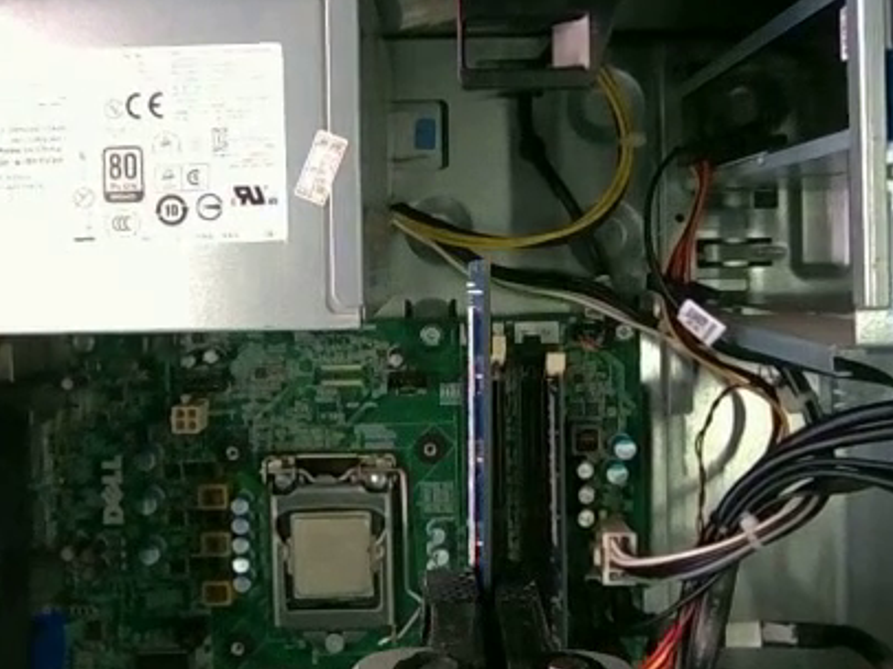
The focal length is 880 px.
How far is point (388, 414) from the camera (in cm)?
33.0
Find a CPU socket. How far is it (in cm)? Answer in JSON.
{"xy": [335, 520], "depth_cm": 32.4}
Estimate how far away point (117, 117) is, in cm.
18.8
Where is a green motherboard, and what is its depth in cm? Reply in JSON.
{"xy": [251, 491], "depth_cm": 32.8}
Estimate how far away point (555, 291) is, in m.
0.326
